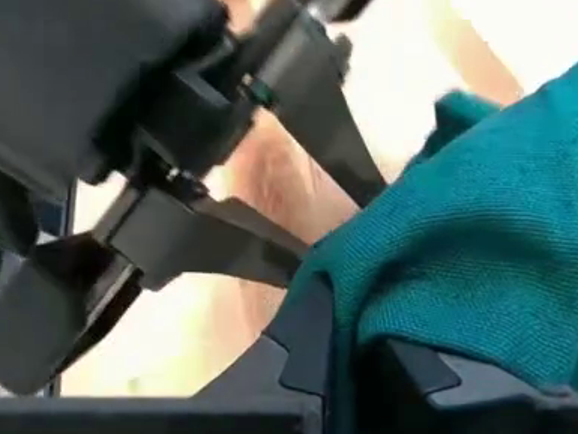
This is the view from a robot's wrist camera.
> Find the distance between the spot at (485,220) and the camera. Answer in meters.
0.086 m
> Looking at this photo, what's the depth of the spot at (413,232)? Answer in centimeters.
8.7 cm
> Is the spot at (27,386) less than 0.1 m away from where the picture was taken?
no
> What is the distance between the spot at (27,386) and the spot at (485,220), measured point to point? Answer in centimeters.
13.9 cm
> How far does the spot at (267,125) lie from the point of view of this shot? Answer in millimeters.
274 mm
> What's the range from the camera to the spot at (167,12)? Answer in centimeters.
9.8 cm
